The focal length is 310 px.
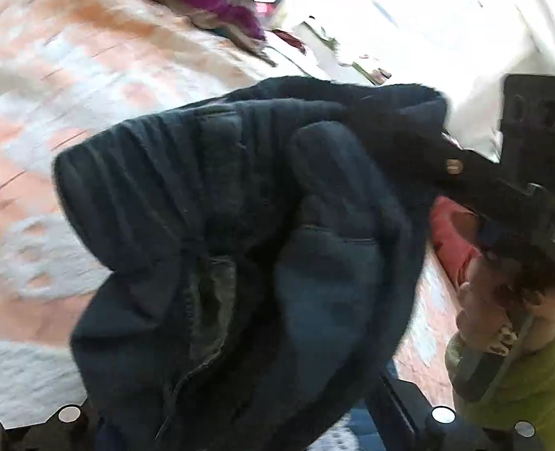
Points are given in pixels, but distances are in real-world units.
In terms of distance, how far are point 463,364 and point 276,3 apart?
2.668 metres

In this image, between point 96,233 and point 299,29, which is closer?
point 96,233

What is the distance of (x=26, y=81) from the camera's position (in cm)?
19.2

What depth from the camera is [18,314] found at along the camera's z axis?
0.102 metres

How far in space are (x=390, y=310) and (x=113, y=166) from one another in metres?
0.083

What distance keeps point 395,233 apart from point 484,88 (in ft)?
11.748

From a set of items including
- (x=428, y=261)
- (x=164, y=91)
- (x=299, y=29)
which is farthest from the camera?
(x=299, y=29)

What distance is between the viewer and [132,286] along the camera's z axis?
2.96 inches

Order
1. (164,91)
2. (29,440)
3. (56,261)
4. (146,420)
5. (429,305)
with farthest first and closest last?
(429,305), (164,91), (56,261), (146,420), (29,440)

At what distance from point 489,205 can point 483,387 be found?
0.158 metres

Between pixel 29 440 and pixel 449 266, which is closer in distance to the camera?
pixel 29 440

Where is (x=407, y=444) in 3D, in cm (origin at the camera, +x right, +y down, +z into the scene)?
(3.5, 5.4, 6.0)

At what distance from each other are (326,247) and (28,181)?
18.4 cm

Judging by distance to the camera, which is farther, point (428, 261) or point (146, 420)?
point (428, 261)

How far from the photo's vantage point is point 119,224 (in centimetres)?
7.1

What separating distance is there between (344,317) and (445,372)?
0.439 m

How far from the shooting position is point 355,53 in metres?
2.731

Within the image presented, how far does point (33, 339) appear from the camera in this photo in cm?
10.1

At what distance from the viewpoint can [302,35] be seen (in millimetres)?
2430

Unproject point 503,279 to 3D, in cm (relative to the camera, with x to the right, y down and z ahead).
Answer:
(12.6, 2.4, 13.9)

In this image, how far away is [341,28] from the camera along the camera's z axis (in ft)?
8.348

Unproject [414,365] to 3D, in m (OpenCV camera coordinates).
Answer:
(0.174, 0.166, 0.334)

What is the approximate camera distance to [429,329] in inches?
17.56
